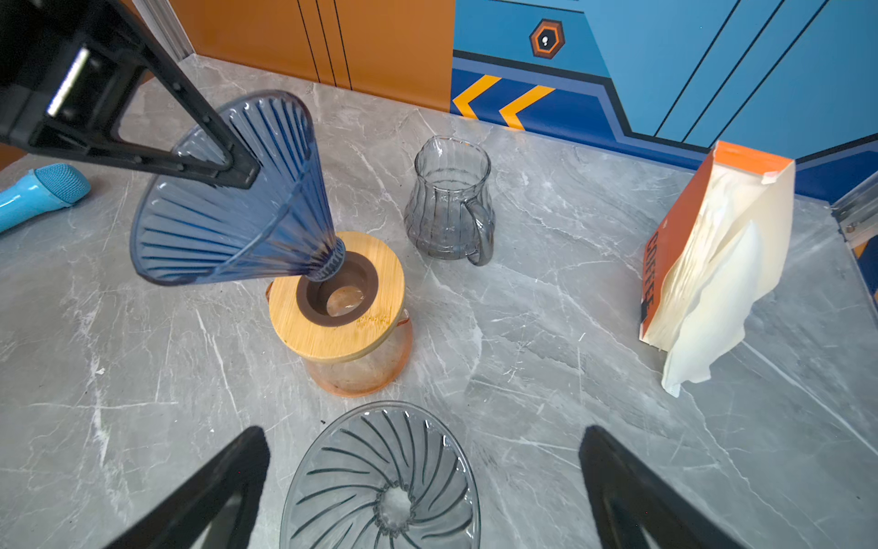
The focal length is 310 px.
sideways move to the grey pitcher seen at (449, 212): 1 inch to the right
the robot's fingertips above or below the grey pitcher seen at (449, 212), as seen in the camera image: below
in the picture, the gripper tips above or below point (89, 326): below
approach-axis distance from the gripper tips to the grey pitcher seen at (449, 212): 9 inches
